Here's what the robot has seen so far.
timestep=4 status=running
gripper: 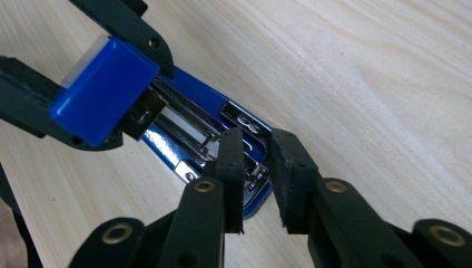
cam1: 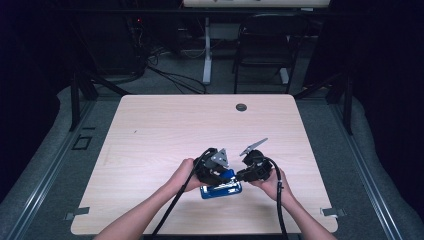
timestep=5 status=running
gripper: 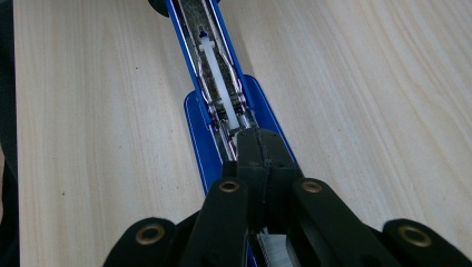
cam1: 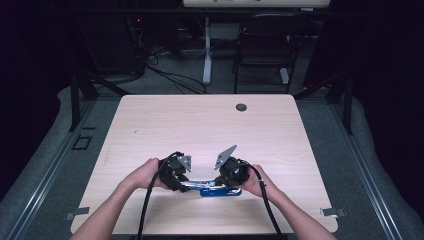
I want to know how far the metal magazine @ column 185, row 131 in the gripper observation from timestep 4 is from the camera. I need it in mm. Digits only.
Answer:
140
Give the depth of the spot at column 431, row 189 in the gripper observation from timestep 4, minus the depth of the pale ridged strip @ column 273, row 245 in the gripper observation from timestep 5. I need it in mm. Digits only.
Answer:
26
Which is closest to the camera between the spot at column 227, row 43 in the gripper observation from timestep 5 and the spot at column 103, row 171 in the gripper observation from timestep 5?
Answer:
spot at column 227, row 43 in the gripper observation from timestep 5
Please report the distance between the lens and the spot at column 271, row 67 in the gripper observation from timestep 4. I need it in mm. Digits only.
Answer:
158
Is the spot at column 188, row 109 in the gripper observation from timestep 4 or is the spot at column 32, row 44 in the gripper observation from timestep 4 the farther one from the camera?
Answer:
spot at column 32, row 44 in the gripper observation from timestep 4
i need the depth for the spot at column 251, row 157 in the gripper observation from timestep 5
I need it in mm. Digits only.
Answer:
81
